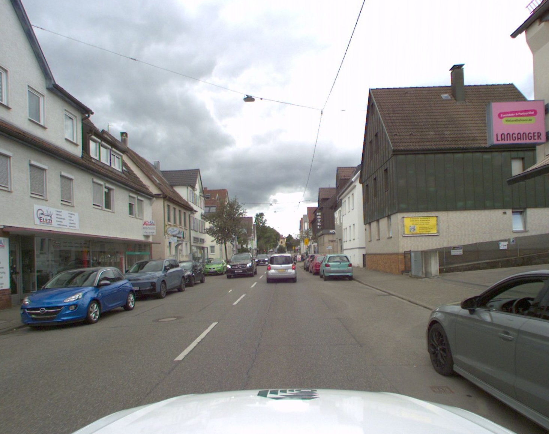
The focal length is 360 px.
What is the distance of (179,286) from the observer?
1710 cm

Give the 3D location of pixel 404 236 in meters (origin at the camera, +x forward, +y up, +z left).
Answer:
(20.08, -1.10, -7.27)

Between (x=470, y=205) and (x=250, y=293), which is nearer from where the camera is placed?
(x=250, y=293)

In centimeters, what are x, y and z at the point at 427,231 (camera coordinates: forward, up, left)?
(2010, -86, -853)

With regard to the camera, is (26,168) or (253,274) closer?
(26,168)

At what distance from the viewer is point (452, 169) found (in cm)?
2039

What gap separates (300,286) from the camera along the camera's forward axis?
17.7m

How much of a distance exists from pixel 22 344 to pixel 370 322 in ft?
23.7

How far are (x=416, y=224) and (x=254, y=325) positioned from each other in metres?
15.1

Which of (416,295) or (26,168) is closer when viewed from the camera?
(416,295)

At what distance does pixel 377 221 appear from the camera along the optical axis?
24950mm

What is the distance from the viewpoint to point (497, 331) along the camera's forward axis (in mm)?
3206

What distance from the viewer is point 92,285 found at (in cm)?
956

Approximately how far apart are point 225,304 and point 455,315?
872 cm

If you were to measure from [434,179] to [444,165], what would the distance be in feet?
3.13

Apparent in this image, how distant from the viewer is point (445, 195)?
66.5ft

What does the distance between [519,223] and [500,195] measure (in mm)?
2024

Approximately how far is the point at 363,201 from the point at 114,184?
17.6 metres

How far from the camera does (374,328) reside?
727 centimetres

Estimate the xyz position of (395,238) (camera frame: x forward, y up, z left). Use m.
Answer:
(20.72, -1.23, -6.97)

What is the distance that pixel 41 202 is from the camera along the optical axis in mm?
14488

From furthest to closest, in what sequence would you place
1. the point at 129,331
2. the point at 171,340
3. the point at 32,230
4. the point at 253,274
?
the point at 253,274 → the point at 32,230 → the point at 129,331 → the point at 171,340

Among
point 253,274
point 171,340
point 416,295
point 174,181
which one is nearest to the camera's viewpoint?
point 171,340
